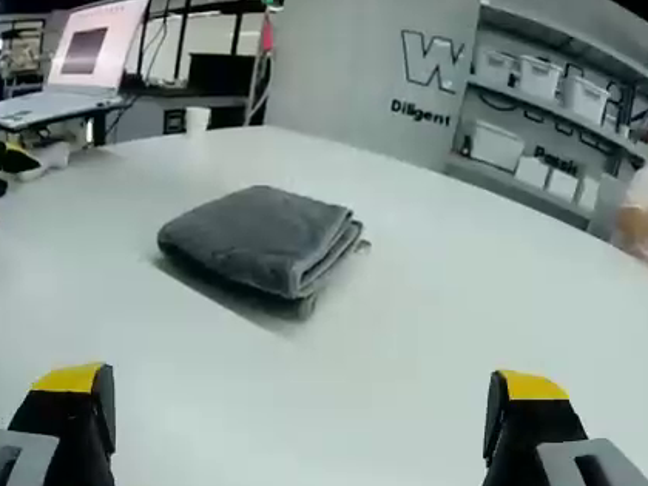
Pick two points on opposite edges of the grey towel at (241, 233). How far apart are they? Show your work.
Physical size ~ 18.8 cm
Edge pixels: (179, 216), (340, 260)
Apparent size = sqrt((340 - 179)**2 + (260 - 216)**2) = 167 px
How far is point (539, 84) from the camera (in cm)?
146.3
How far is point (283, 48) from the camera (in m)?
2.824
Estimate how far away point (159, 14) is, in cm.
411.6
